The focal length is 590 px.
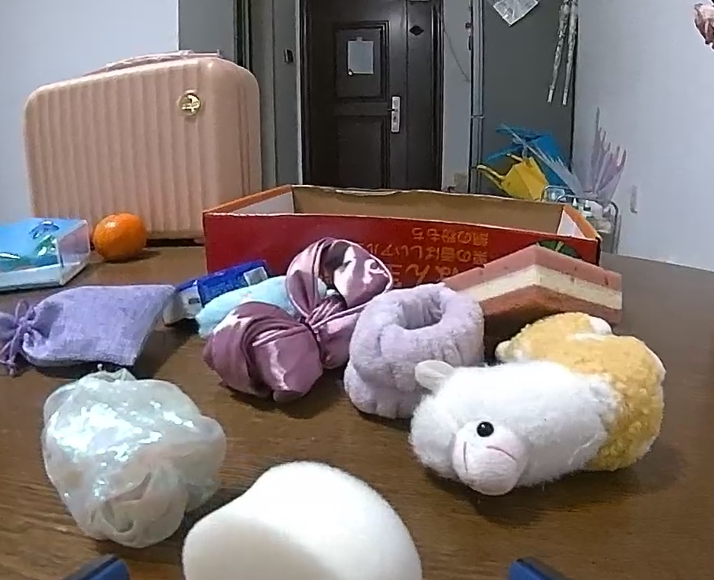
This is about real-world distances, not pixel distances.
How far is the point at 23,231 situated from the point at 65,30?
2851 millimetres

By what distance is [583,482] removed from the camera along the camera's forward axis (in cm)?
23.9

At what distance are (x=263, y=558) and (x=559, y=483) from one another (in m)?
0.162

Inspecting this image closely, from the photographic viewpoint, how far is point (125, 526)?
17.7 centimetres

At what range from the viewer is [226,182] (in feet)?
2.275

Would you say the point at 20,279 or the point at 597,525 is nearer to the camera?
the point at 597,525

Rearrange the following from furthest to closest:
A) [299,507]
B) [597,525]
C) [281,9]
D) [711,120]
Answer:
[281,9]
[711,120]
[597,525]
[299,507]

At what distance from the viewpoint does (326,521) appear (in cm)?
12.7

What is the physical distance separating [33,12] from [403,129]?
303.3cm

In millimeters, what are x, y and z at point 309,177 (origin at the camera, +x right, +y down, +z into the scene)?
(-399, -989, 5044)

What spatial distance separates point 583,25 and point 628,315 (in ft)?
8.899

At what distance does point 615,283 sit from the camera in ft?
1.058

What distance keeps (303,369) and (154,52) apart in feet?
9.575

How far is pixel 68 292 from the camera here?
0.364 meters

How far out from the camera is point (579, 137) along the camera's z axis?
2.773 meters

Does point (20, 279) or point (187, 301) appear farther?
point (20, 279)

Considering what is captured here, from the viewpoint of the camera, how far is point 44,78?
281.5 cm

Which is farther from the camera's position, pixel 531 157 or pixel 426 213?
pixel 531 157

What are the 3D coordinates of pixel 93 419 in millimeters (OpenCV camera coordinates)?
(-90, 42, 183)

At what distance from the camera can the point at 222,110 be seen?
0.663 metres

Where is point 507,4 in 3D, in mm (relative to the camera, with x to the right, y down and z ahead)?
(805, -1576, 2826)

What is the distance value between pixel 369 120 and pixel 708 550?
16.092 feet

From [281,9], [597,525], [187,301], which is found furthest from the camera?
[281,9]
